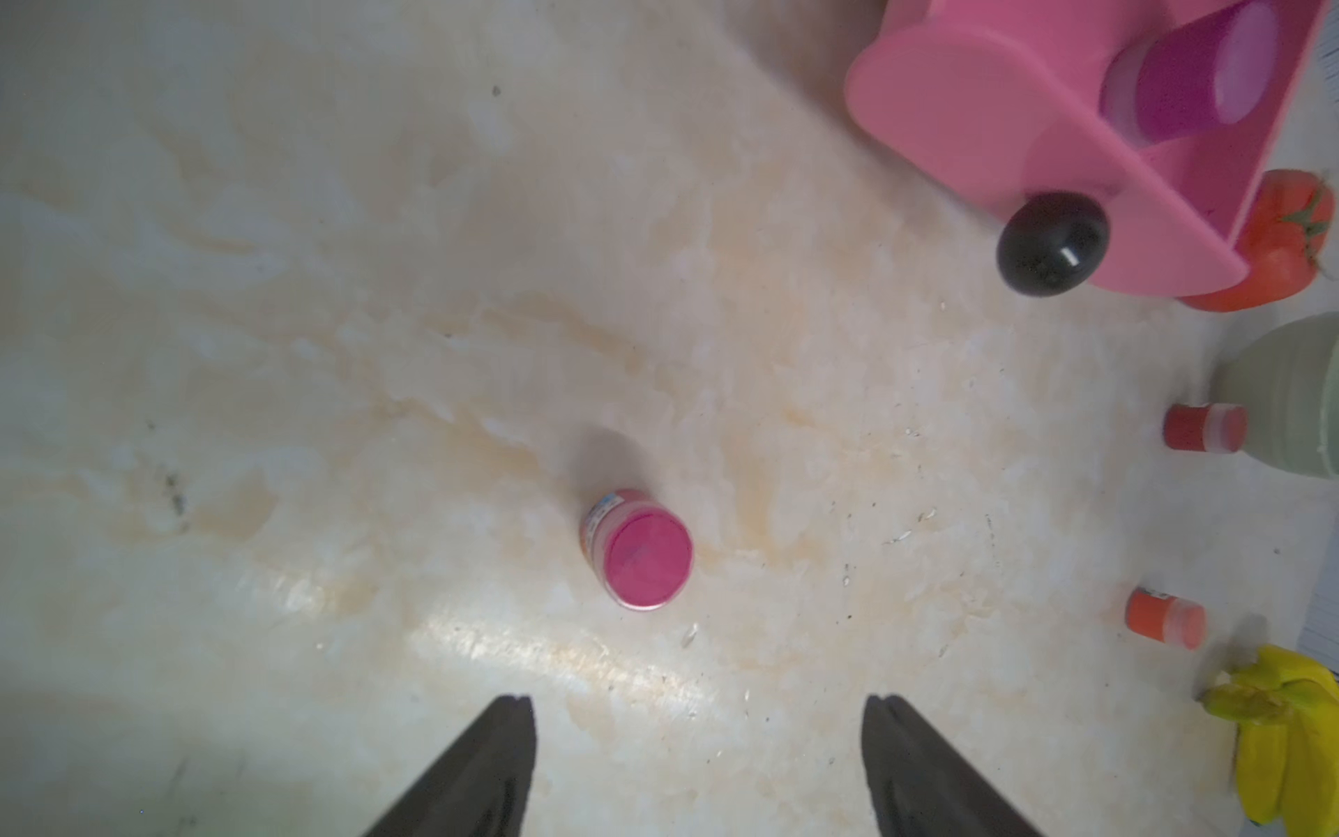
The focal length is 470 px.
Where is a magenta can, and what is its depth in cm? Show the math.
Location: (634, 536)
Edge pixels: (597, 503), (677, 593)
Span in the image = sqrt((677 - 597)^2 + (593 - 503)^2) = 120 px
Physical span ≈ 4.0 cm
Distance = focal length * physical span / span in the image = 470 * 4.0 / 120 = 15.7 cm
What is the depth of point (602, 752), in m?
0.186
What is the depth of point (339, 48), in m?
0.132
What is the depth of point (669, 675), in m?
0.196
